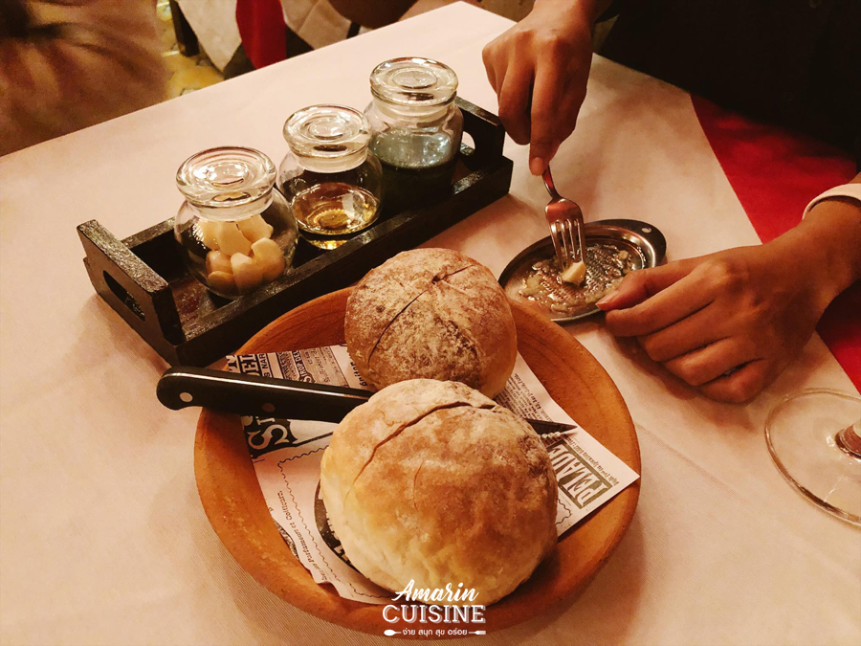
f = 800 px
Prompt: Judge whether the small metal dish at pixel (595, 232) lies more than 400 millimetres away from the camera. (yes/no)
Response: yes

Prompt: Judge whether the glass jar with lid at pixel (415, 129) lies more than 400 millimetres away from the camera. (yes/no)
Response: yes

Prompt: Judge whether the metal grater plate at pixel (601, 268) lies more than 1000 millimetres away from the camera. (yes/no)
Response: no

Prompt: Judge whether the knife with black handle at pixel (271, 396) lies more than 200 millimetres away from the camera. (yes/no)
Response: yes

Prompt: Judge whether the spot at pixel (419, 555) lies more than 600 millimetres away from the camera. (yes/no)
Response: no

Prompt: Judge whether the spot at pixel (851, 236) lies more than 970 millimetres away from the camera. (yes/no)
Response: no

